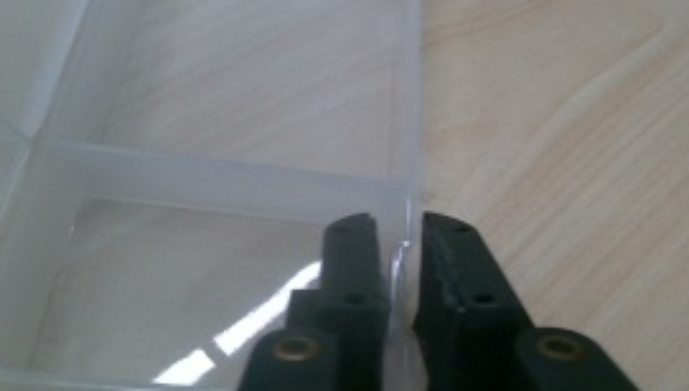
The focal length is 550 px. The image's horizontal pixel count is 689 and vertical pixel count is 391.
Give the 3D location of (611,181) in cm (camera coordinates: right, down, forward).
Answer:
(6.8, -0.3, 14.0)

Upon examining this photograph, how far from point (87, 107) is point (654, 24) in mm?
160

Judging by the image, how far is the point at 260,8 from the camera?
0.502ft

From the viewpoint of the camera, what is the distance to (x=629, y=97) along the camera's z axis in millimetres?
154

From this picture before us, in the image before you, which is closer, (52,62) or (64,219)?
(64,219)

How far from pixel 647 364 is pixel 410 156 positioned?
0.070 m

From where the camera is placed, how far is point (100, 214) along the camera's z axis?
0.102 metres

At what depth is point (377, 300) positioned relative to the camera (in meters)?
0.075

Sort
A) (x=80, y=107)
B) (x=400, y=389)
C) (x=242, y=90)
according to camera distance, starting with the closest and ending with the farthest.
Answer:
(x=400, y=389) < (x=80, y=107) < (x=242, y=90)

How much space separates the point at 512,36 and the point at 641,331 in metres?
0.087

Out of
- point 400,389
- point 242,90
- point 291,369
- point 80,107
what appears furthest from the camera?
point 242,90

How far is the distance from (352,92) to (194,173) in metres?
0.054

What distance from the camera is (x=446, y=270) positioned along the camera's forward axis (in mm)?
83

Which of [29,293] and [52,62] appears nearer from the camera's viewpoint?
[29,293]

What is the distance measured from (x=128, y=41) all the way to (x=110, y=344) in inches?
3.30

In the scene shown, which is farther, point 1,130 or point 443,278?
point 1,130

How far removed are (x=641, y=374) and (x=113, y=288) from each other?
113 mm

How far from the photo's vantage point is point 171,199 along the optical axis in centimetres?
10.5

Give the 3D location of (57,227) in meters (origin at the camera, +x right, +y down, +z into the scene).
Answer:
(-0.052, 0.006, 0.099)

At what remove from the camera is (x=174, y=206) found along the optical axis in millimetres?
105

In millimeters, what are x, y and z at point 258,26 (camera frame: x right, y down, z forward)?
(-23, -45, 150)

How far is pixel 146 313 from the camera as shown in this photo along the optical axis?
0.110m

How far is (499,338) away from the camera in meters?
0.073
